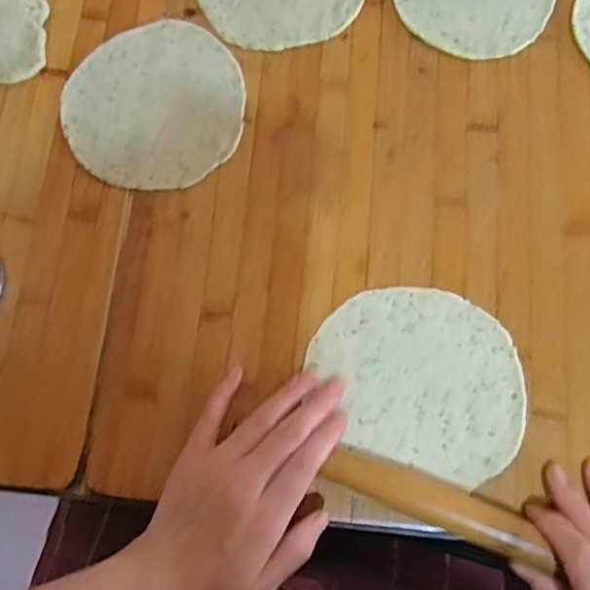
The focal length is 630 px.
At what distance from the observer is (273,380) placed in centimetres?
41.7

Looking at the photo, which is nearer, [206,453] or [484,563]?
[206,453]

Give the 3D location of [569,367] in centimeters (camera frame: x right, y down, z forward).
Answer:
(17.8, 4.6, 40.5)

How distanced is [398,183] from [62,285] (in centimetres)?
24.7

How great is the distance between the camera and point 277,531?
36.1 centimetres

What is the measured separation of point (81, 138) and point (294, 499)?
0.973 feet

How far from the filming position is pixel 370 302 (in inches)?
16.64

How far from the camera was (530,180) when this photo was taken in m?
0.431

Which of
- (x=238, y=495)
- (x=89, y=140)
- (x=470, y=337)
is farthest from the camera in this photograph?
(x=89, y=140)

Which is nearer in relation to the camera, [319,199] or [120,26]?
[319,199]

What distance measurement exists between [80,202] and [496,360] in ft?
1.019

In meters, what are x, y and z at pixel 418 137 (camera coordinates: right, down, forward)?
(0.090, -0.115, 0.444)

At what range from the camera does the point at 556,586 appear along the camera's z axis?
36.2 cm

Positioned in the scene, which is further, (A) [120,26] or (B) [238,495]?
(A) [120,26]

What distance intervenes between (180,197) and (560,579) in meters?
0.338

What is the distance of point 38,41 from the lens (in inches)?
18.69

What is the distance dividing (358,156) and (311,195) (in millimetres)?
45

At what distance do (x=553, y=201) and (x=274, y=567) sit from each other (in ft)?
0.966

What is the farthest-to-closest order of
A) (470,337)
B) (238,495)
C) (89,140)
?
(89,140)
(470,337)
(238,495)

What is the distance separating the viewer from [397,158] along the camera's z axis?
0.442m

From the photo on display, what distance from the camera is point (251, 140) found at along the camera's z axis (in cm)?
45.3

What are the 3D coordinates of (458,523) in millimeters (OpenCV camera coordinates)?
(97, 133, 378)

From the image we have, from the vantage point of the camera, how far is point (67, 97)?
46.9 cm
